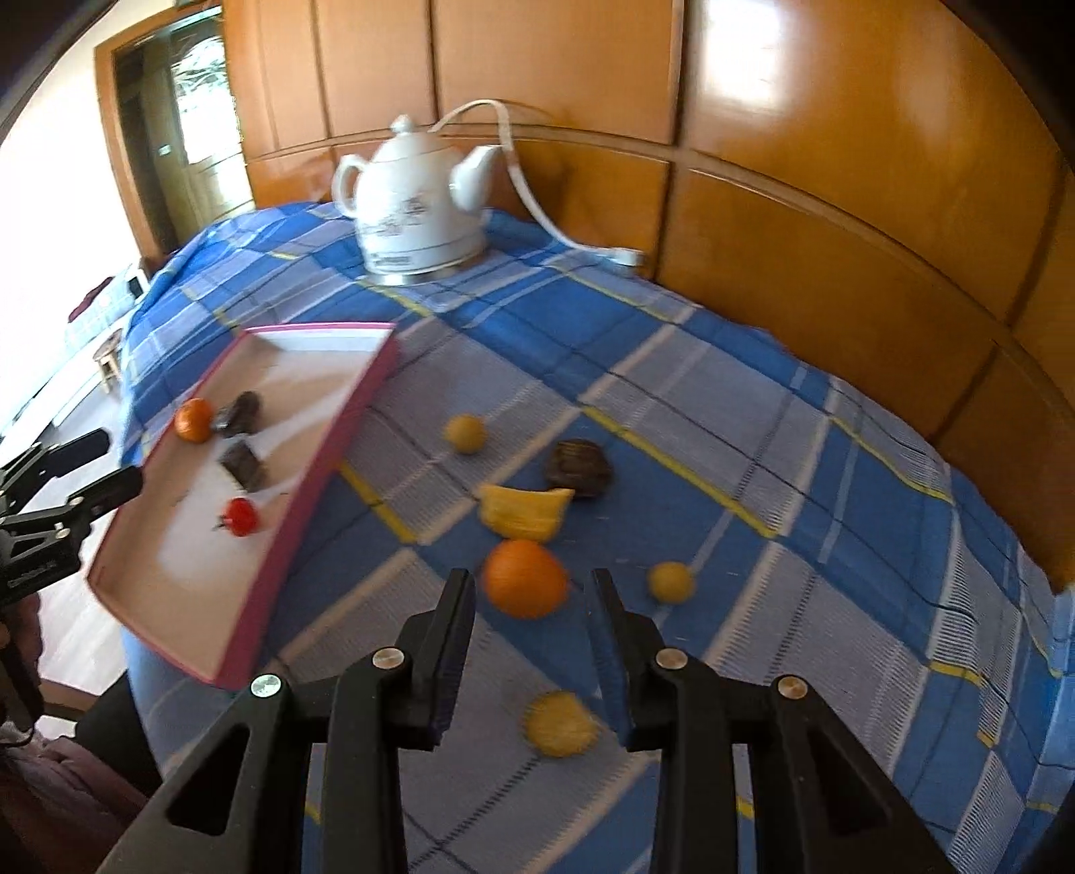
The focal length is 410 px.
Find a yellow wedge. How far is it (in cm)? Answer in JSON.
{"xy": [525, 513], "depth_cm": 22.5}
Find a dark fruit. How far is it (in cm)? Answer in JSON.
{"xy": [578, 466], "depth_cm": 24.8}
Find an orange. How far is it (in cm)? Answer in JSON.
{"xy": [526, 579], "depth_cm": 19.3}
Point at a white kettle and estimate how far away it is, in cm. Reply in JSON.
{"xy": [420, 202], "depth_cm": 35.4}
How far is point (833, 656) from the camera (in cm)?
18.7
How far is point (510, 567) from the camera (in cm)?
19.6
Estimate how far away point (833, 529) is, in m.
0.239
